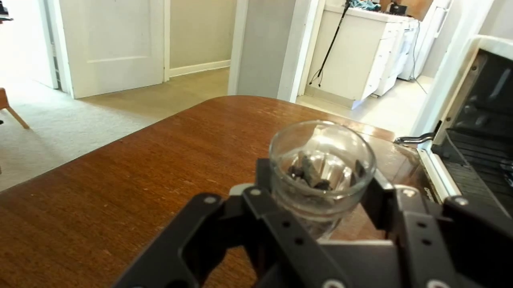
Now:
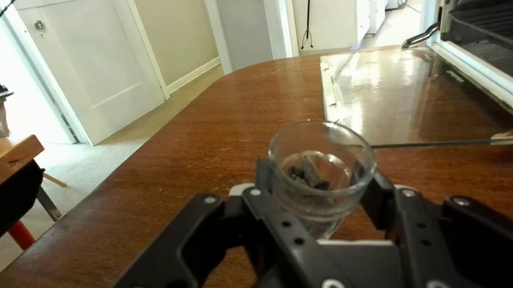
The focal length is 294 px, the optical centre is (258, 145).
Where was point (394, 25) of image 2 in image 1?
[400, 94]
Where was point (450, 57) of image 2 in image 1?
[432, 171]
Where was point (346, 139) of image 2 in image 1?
moved
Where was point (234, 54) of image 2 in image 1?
[245, 65]
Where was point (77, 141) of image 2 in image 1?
[59, 88]
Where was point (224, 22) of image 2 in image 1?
[247, 33]
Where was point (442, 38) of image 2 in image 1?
[432, 149]
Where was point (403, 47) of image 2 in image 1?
[395, 142]
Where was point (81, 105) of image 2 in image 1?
[78, 55]
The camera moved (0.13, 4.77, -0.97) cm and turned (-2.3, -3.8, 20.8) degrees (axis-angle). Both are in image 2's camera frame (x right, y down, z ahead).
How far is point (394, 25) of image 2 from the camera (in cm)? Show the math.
Same point in image 1: (400, 94)
Lens distortion: small
Corrected for the turn = (400, 94) rotated by (2.3, 3.8, -20.8) degrees = (395, 27)
Shift in y = 27 - 25 = 2 px, too small to triangulate
Depth: about 373.7 cm
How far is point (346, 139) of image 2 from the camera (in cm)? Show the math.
Same point in image 1: it moved, so can't triangulate
Depth: about 16.8 cm
